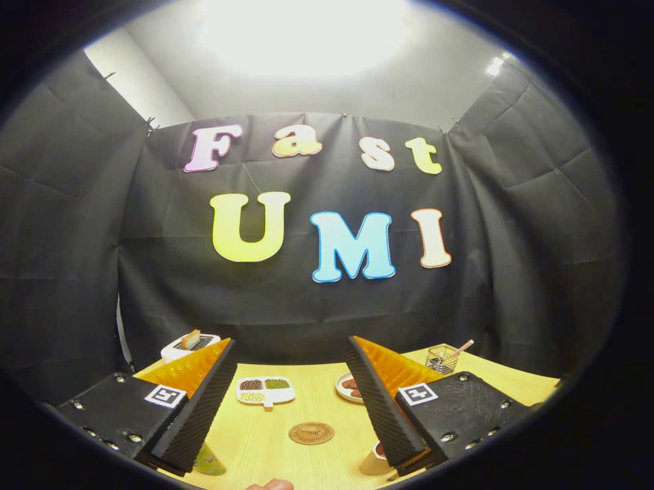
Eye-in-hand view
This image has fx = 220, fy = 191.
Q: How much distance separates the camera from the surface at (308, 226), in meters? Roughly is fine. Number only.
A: 0.86
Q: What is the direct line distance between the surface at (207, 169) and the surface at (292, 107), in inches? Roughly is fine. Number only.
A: 50
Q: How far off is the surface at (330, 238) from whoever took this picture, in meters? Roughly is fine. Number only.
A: 0.86
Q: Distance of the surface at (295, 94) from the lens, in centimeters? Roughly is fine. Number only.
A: 145
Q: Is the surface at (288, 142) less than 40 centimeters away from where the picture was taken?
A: No.
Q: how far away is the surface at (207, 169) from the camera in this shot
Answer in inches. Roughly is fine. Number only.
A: 33
